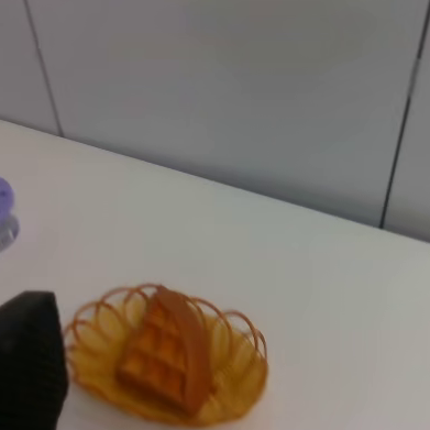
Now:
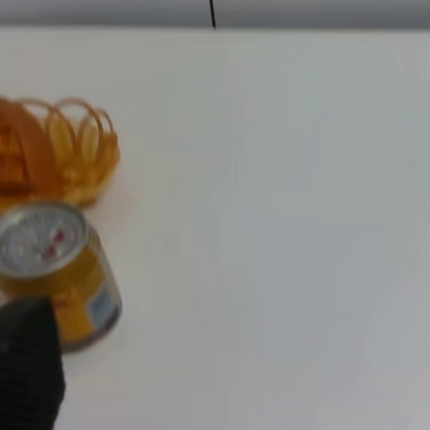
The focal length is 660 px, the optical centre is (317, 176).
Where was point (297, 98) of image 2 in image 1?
out of view
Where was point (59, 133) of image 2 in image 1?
[220, 336]
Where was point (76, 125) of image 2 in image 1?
[236, 334]
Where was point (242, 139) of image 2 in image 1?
[379, 374]
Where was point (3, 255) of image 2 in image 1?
out of view
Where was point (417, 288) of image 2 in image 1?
out of view
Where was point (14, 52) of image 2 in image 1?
[202, 207]
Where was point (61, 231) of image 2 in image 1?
out of view
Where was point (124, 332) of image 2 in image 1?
out of view
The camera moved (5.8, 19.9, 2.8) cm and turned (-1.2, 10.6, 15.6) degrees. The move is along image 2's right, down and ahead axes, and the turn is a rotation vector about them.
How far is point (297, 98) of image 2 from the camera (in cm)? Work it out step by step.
Match in image 1: out of view, so can't triangulate
Depth ≈ 64.5 cm
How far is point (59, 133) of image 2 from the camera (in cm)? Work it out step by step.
Match in image 1: (220, 336)
Lens distortion: small
Without the rotation = (220, 336) rotated by (1.2, -10.6, -15.6) degrees = (140, 365)
Parallax in y = 365 − 133 = 232 px
Pixels from centre = 365 − 176 = 189 px
Depth = (focal length × move down − pixels from centre × move ahead) ÷ parallax = (660 × 19.9 − 189 × 2.8) ÷ 232 = (13134 − 529.2) ÷ 232 = 12604.8 ÷ 232 = 54.3 cm
